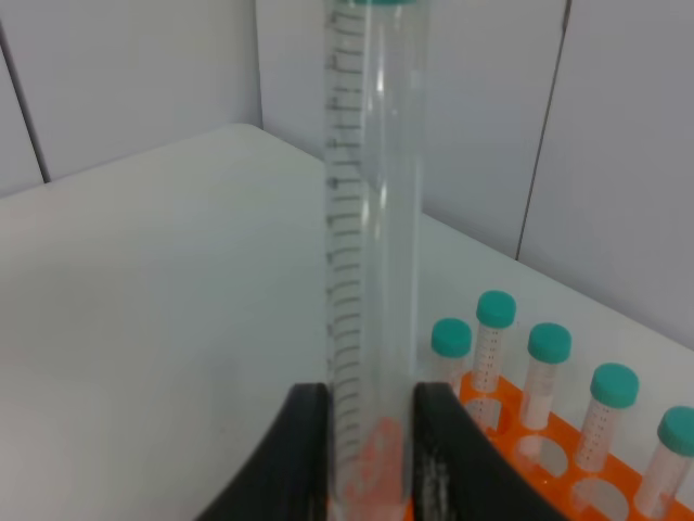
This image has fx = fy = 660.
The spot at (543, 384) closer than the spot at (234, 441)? Yes
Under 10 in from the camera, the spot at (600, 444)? No
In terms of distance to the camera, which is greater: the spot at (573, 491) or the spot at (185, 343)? The spot at (185, 343)
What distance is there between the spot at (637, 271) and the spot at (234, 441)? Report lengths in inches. 12.7 in
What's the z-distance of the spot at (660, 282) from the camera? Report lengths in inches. 19.5 in
